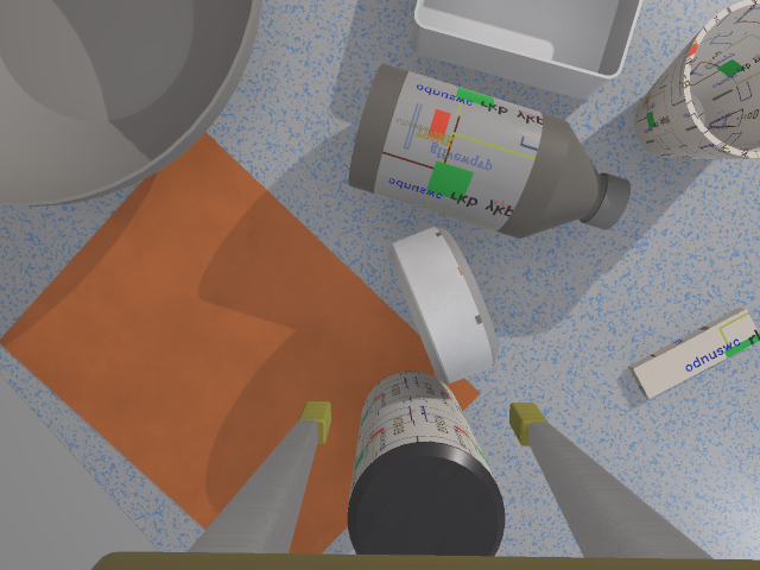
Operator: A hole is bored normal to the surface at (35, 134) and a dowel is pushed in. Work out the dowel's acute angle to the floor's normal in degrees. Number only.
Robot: 32
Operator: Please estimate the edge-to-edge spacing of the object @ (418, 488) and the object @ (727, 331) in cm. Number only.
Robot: 11.6
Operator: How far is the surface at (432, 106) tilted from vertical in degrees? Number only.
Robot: 70
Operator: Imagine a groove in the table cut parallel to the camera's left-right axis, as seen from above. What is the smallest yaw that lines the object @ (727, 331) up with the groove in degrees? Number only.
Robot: 29
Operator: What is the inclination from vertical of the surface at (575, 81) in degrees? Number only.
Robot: 0
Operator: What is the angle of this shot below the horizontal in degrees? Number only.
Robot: 86
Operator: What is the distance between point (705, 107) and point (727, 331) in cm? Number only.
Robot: 14.4
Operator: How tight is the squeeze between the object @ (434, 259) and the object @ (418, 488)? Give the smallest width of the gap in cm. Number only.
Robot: 0.8
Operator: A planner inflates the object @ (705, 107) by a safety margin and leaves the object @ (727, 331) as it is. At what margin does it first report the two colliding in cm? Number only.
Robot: 10.3
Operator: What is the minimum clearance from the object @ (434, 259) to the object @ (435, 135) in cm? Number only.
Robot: 0.9
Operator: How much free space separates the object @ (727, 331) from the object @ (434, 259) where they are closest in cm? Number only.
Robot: 10.5
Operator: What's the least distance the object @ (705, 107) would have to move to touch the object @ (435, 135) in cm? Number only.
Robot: 3.1
